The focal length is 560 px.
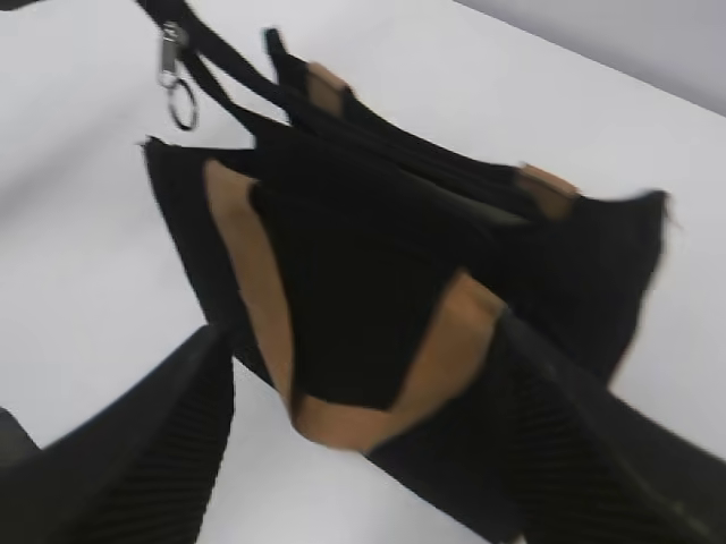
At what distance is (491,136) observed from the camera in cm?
47.9

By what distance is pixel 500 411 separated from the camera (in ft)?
0.360

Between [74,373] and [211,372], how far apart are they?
0.379 metres

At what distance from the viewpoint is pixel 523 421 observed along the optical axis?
98 millimetres

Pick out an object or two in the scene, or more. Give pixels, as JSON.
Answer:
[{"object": "bag", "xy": [374, 260]}]

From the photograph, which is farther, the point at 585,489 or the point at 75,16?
the point at 75,16

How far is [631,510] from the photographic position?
63mm

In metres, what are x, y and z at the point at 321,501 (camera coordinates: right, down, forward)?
(-0.028, 0.160, 0.358)

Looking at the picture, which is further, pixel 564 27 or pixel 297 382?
pixel 564 27

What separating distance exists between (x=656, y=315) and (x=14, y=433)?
18.29 inches

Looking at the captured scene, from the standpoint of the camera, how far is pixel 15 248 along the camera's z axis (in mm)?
485

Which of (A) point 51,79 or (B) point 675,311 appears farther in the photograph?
(A) point 51,79

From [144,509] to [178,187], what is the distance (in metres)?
0.229

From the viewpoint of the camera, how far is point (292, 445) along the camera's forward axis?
376 millimetres

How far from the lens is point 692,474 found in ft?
0.220

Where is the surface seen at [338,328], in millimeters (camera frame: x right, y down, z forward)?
(-13, 38, 276)

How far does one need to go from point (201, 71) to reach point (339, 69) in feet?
0.969

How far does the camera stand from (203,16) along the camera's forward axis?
0.599m
